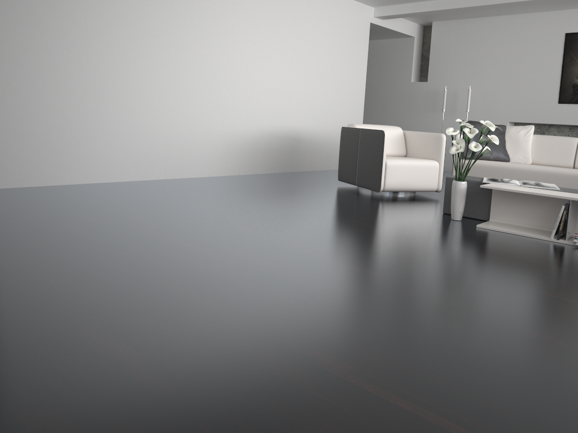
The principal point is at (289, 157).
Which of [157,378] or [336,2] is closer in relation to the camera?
[157,378]

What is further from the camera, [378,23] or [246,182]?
[378,23]

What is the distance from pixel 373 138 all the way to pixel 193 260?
2930 mm

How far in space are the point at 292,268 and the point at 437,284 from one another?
681 millimetres

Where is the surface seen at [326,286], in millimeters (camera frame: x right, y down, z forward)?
(164, 566, 2165)

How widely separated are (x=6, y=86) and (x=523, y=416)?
4170mm

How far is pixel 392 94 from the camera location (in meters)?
9.00

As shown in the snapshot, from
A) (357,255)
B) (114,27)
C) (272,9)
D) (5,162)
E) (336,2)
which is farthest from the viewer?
(336,2)

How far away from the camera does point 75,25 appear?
4.38 meters

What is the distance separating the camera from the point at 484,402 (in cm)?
132

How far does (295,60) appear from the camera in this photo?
21.3 feet

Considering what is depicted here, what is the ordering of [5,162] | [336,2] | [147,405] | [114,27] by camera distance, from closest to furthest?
[147,405]
[5,162]
[114,27]
[336,2]

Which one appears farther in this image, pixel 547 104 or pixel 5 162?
pixel 547 104

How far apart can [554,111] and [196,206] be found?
5755mm

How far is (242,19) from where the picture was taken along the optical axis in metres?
5.77

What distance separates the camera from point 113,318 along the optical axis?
1.71 meters

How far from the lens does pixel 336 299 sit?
2.02 metres

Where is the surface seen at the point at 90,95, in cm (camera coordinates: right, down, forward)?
(-181, -56, 453)

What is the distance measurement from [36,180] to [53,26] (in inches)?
52.4

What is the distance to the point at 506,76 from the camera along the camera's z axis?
7.65 meters

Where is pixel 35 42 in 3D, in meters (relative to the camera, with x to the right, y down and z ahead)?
(-2.12, -0.96, 4.14)

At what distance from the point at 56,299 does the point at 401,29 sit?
752 cm

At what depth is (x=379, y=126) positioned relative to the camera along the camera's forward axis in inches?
219
